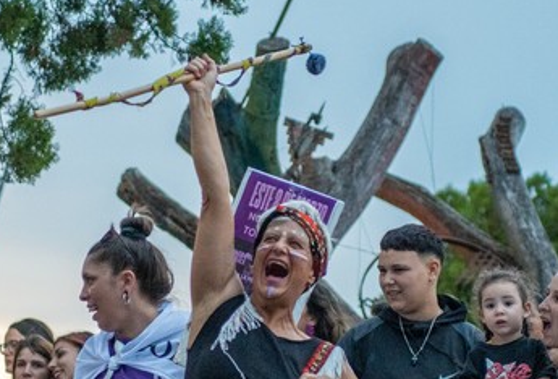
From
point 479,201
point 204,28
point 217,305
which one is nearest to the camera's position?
point 217,305

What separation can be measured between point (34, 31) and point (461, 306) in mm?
6217

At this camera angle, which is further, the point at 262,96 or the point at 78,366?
the point at 262,96

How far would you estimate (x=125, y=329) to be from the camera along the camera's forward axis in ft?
21.2

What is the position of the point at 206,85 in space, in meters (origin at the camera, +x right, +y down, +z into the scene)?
(-0.24, -0.34, 5.50)

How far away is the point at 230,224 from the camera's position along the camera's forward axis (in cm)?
526

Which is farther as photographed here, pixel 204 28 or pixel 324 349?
pixel 204 28

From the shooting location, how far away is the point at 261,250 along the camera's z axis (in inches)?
210

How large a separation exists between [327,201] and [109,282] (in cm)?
114

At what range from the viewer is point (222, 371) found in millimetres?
5024

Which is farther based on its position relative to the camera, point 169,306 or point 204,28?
point 204,28

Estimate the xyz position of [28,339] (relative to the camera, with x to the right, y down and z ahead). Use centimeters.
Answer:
(-111, 66, 746)

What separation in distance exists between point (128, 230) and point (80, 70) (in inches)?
250

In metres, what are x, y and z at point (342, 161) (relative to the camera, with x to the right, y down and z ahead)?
(0.56, -0.25, 14.87)

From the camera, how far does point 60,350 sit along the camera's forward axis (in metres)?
7.09

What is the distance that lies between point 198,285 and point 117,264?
130 centimetres

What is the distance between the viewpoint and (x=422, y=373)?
702cm

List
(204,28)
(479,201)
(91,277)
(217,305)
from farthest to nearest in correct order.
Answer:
(479,201), (204,28), (91,277), (217,305)

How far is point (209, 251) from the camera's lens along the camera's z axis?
5.24 m

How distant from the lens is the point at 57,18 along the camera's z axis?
13004 millimetres

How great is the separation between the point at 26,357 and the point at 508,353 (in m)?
2.11

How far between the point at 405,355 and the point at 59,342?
1.46 meters

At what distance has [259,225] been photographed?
5.47 metres
